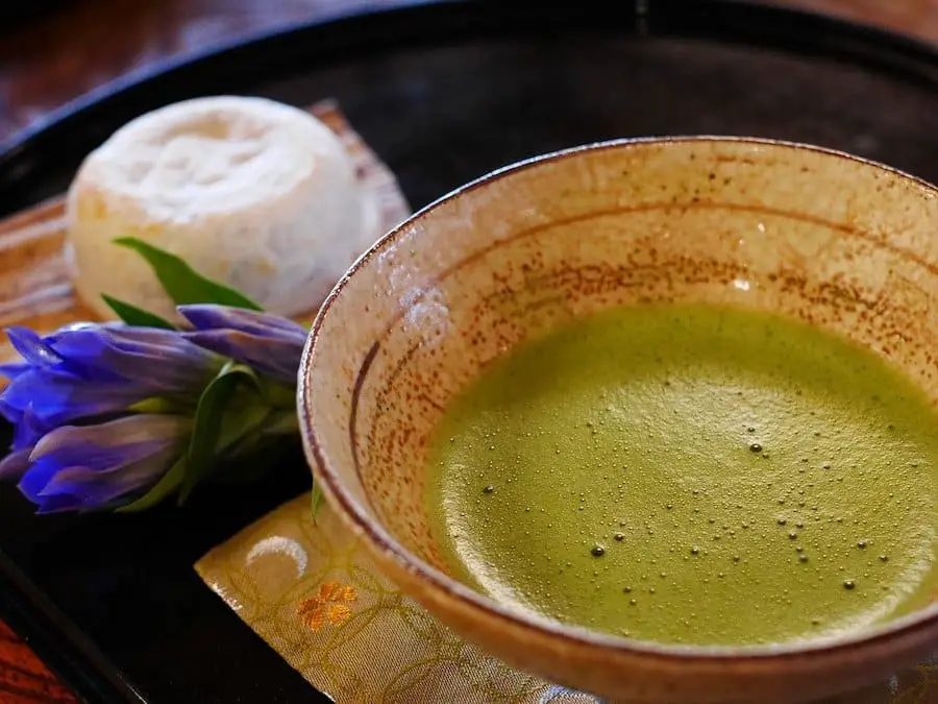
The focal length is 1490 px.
What is the distance between the camera and the purple gentian flower @ (248,338)? No need to be exact. -> approximately 23 cm
What's the 3D distance the purple gentian flower @ (248,338) to point (554,462)? No need to be exact. -> approximately 5 cm
So how much further back is the green leaf @ (186,278) than point (656,505), then? No need to be exact. -> approximately 4 cm
From the camera, how far is the white mochi sweet? No need to be exact. -> approximately 27 cm
Now determine: point (834,383) or point (216,186), which is farther from the camera? -> point (216,186)
